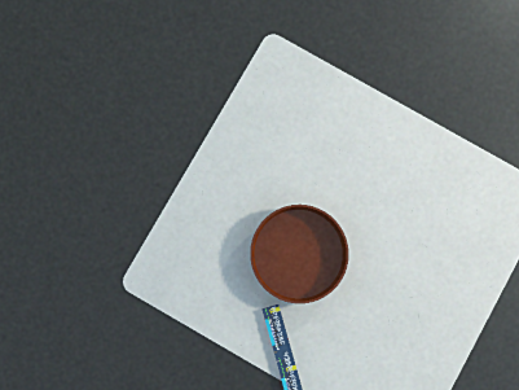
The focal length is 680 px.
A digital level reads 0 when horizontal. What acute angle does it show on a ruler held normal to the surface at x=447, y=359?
Approx. 90°
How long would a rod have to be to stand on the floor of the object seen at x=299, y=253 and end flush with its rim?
Approx. 2cm
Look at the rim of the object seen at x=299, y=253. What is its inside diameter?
Approx. 11cm
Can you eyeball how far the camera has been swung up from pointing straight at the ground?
Approx. 5°
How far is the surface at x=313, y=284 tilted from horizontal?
Approx. 0°
